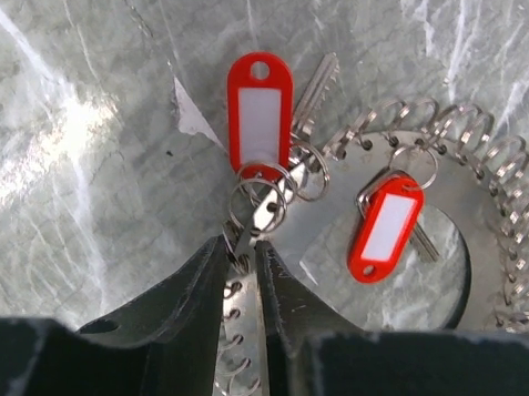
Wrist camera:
If the image is rotated 180 degrees, which side of the silver metal key at pixel 428,254 does the red key at pixel 258,97 end up on: right or left?
Right
In photo terms, if a rope tied to the silver metal key at pixel 428,254 is pulled rightwards, does the silver metal key at pixel 428,254 move away from the centre or toward the centre?
Away from the centre
